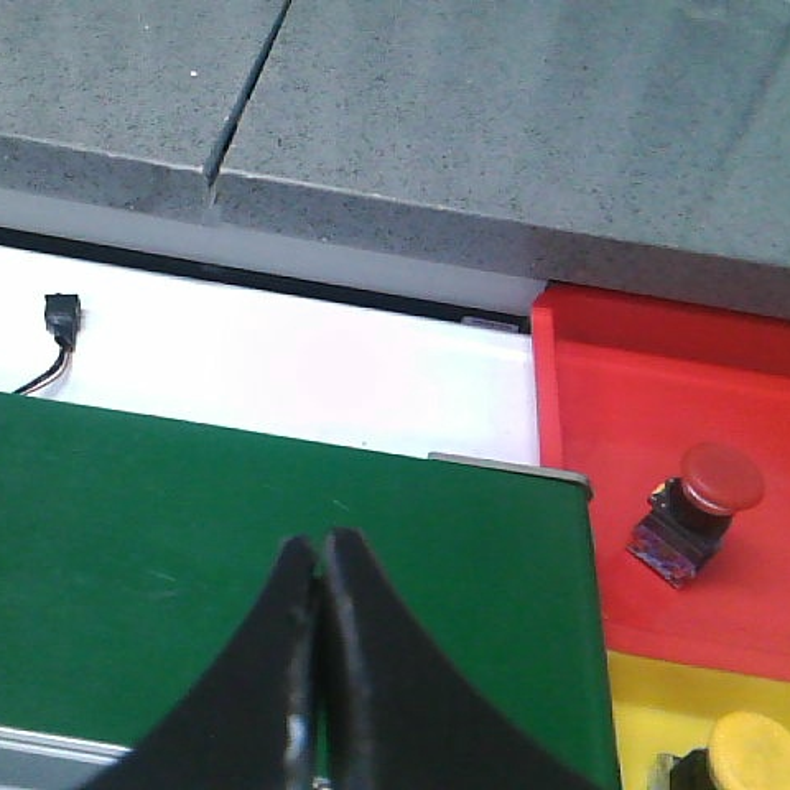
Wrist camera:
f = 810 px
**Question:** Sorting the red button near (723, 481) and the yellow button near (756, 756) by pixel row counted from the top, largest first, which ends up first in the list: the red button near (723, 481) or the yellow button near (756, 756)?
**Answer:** the yellow button

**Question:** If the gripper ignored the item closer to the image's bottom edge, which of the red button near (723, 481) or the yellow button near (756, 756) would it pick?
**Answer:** the red button

